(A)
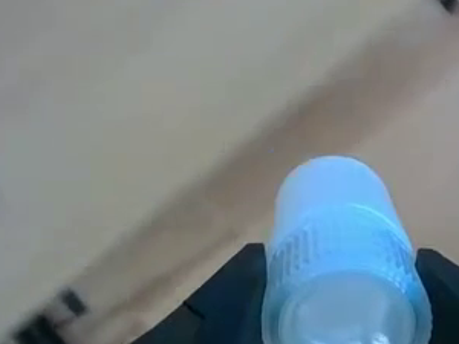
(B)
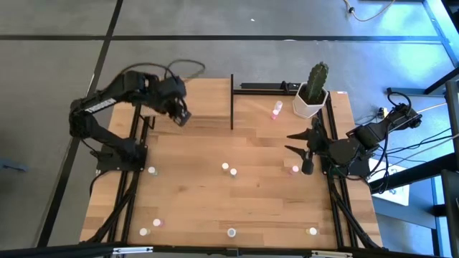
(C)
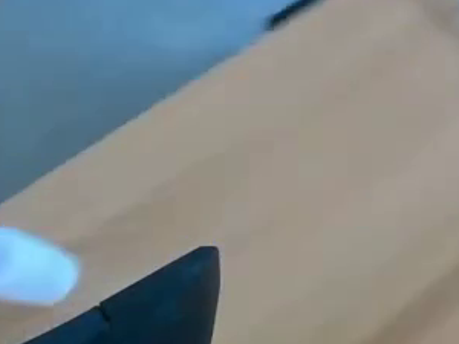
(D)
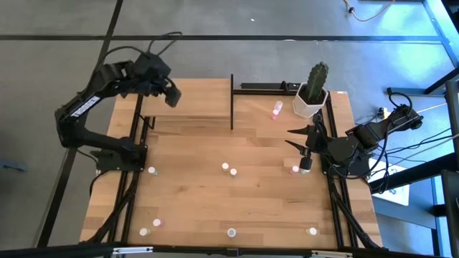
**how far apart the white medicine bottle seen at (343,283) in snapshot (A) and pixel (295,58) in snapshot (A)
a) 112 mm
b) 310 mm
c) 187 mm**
c)

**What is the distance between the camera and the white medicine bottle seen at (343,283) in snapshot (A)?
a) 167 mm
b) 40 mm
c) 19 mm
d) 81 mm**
d)

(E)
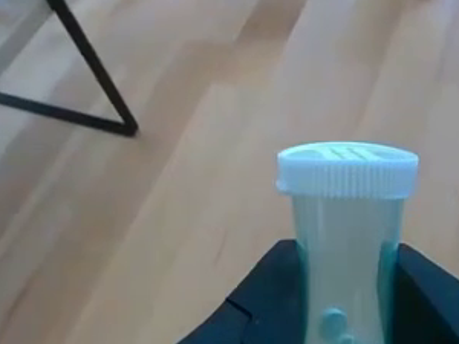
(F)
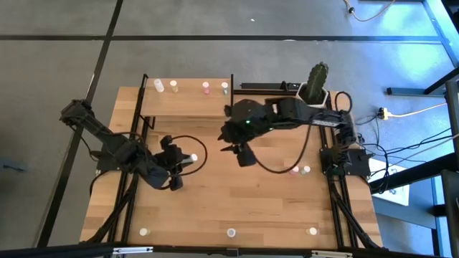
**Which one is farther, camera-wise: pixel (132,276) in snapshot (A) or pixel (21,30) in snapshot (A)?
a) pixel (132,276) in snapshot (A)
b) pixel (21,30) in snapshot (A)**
a)

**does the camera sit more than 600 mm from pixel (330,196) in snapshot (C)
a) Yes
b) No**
b)

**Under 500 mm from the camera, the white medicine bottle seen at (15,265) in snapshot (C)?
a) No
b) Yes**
b)

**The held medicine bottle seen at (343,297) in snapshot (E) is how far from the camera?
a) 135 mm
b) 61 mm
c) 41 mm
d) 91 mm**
d)

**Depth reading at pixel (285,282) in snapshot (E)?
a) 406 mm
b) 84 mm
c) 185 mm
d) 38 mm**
b)

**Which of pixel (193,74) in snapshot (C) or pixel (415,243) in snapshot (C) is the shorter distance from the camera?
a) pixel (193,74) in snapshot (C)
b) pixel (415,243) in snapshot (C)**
b)

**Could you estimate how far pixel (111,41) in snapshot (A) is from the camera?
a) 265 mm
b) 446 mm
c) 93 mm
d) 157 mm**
a)

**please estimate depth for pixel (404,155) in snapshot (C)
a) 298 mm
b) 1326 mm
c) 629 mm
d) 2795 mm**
a)

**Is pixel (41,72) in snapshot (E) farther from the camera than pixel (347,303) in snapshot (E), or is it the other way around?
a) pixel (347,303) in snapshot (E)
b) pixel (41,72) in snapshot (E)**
b)

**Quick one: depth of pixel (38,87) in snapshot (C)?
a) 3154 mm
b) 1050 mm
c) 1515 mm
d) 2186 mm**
c)

